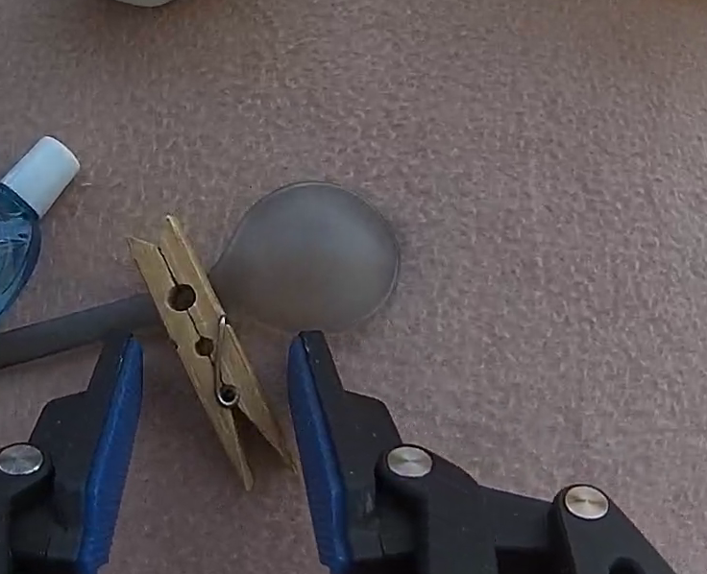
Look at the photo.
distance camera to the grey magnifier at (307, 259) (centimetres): 14
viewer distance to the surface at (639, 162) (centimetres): 16
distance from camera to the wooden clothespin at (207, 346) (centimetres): 12
